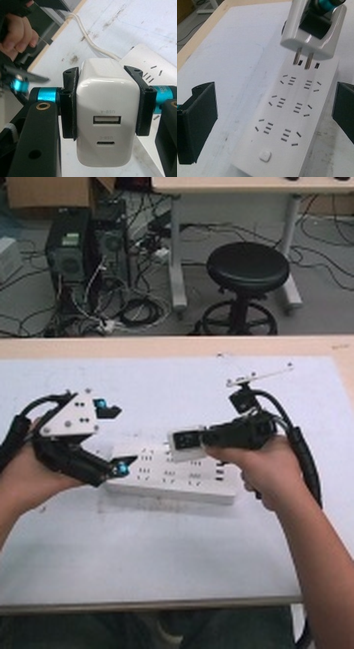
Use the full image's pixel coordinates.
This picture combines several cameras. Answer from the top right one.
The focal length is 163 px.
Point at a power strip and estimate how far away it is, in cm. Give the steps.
Pixel: (289, 112)
Opposite edges: (262, 106), (316, 126)
Size in the image = √((316 - 262)² + (126 - 106)²) = 58 px
Real size ≈ 7.8 cm
Depth = focal length × real size / size in the image = 163 × 7.8 / 58 = 21.9 cm
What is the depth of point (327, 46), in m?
0.139
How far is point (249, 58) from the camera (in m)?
0.360
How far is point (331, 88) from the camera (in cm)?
23.9
